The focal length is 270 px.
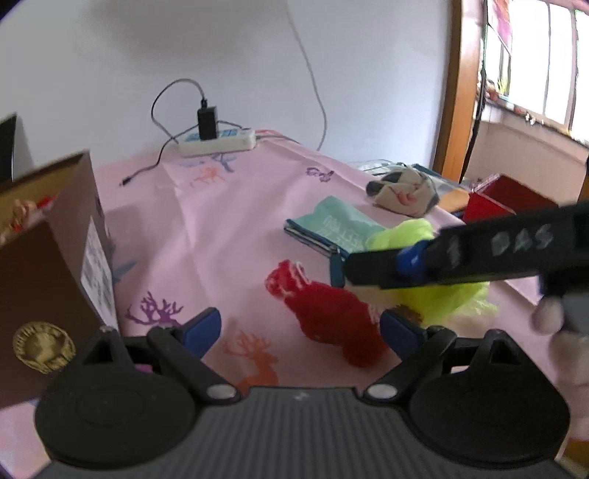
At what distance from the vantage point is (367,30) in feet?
2.25

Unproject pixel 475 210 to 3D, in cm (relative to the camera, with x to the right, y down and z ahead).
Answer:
(30.0, -6.1, 40.6)

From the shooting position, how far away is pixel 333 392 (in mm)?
61

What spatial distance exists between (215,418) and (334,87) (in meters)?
0.88

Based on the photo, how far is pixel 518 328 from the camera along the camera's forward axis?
0.17 meters

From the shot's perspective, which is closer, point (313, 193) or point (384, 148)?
point (313, 193)

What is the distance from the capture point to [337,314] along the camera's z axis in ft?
0.53

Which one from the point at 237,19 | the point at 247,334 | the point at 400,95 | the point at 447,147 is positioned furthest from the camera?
the point at 447,147

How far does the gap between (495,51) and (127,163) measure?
2333mm

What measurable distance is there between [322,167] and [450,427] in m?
0.44

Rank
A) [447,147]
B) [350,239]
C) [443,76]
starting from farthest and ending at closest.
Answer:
[447,147], [443,76], [350,239]

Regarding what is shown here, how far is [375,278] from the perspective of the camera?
0.13 meters

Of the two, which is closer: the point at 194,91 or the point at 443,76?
the point at 194,91

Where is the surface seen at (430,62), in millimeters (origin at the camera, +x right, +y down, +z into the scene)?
(569, -816, 922)

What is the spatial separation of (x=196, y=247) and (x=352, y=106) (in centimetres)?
78.1

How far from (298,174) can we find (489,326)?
1.132 ft

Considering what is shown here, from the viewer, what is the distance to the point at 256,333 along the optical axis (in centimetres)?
17.8

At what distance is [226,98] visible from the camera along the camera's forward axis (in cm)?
59.3

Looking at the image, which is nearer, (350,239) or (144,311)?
(144,311)

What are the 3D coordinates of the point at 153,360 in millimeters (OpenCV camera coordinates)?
(-51, 39, 77)

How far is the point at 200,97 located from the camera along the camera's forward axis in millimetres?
554

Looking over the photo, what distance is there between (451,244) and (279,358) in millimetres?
127

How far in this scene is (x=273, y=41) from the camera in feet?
1.88
